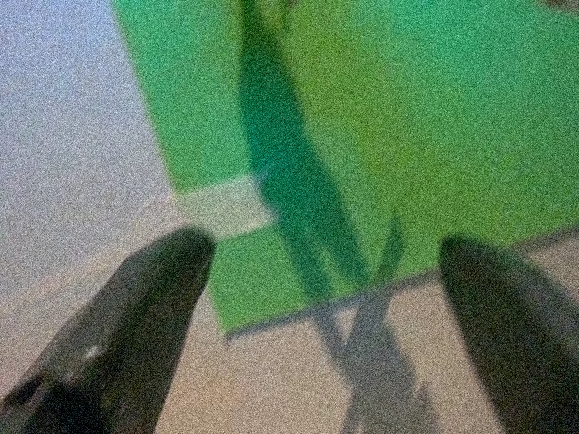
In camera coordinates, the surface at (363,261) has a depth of 0.298 m.
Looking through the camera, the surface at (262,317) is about 0.300 m away.
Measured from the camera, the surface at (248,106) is 0.228 m away.
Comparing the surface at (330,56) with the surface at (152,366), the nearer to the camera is the surface at (152,366).
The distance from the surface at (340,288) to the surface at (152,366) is 0.246 m.
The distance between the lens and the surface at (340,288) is 0.305 m.
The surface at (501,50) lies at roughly 0.259 m from the camera.
